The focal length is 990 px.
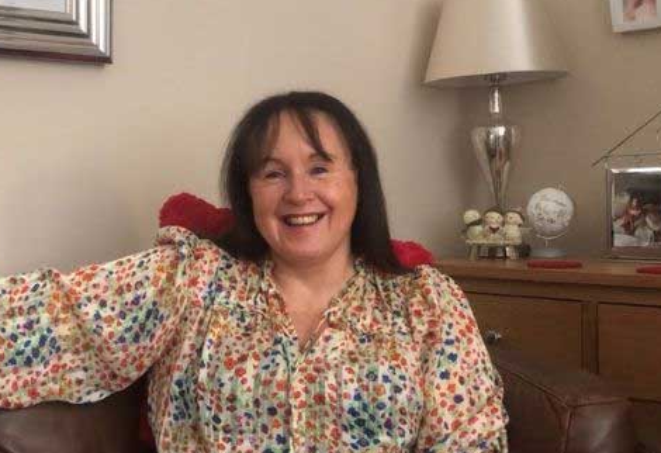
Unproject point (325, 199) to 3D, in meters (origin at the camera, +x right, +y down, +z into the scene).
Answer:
(-0.01, -0.04, 1.53)

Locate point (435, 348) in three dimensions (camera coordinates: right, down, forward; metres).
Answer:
(0.16, 0.18, 1.48)

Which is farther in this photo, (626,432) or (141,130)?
(141,130)

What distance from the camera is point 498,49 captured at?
2.43m

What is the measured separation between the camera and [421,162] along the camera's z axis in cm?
267

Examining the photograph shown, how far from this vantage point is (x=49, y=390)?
4.94 feet

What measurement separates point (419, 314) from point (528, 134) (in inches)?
52.2

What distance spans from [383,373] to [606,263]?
3.19 feet

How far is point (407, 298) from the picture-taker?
5.11 feet

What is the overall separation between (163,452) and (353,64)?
1.29 metres

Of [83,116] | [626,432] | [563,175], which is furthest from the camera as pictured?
[563,175]

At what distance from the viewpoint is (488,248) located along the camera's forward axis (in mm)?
2478

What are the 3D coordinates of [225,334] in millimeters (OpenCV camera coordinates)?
(-157, 162, 1494)

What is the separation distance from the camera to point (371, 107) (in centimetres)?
254

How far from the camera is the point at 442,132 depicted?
273cm

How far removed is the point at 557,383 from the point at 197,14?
3.78 feet

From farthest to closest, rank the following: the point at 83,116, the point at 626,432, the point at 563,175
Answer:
the point at 563,175
the point at 83,116
the point at 626,432

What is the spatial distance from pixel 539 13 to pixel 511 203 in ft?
1.85

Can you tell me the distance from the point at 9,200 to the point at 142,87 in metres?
0.37

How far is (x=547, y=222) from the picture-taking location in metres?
2.44

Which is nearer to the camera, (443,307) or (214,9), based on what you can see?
(443,307)

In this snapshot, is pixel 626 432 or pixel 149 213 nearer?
pixel 626 432

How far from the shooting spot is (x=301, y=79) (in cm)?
236
